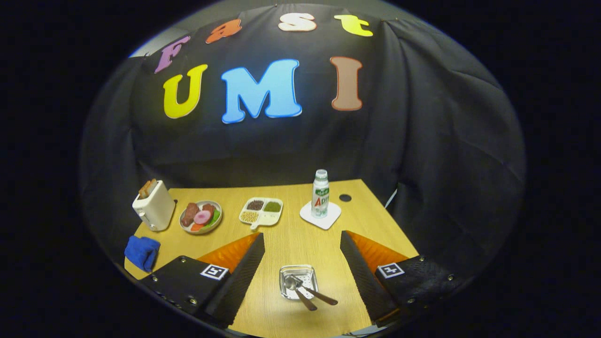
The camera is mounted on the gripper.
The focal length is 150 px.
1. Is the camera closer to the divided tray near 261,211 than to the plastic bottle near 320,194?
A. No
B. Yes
A. No
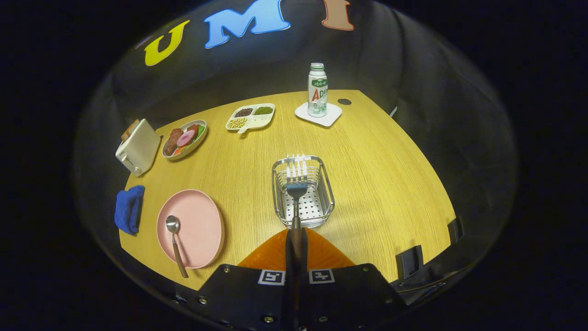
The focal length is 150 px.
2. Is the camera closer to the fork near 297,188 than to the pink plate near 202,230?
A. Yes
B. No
A. Yes
